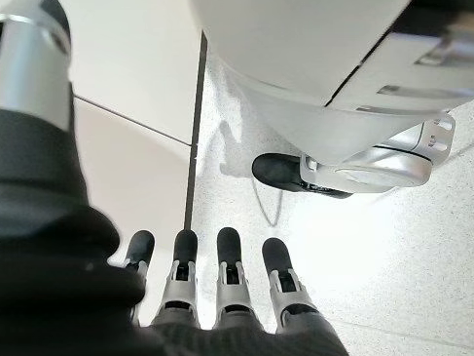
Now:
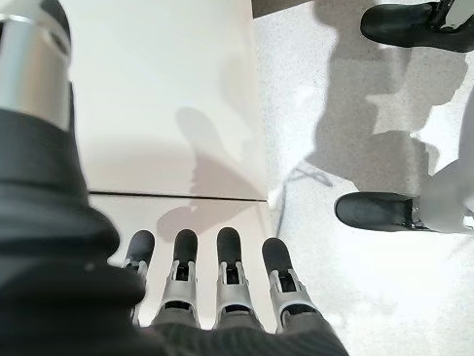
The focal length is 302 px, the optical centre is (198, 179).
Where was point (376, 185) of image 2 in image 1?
[289, 149]
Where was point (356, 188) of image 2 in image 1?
[272, 150]
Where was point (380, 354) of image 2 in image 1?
[259, 290]
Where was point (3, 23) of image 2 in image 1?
on the gripper
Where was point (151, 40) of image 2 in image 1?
out of view
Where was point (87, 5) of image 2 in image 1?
out of view
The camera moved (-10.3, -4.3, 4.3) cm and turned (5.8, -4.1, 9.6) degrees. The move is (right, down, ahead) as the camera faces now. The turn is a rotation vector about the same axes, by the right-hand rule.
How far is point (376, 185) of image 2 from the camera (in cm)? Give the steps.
Same point in image 1: (289, 149)
Lens distortion: too large to triangulate
Depth: about 56.1 cm
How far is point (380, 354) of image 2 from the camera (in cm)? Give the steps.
Same point in image 1: (259, 290)
Lens distortion: too large to triangulate
Depth: about 53.1 cm
